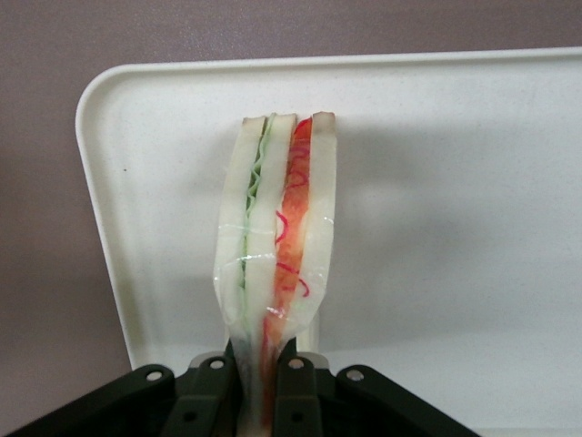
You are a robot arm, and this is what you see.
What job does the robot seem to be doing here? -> It seems to be picking up or placing a wrapped item with its gripper over the tray.
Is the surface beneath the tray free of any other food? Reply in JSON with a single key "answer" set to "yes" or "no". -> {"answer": "yes"}
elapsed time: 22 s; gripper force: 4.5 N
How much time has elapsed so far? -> 22 seconds
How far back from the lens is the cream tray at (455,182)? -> 7.7 inches
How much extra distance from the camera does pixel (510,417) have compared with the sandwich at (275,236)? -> 4.4 inches
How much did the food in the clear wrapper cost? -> Can't tell from the photo.
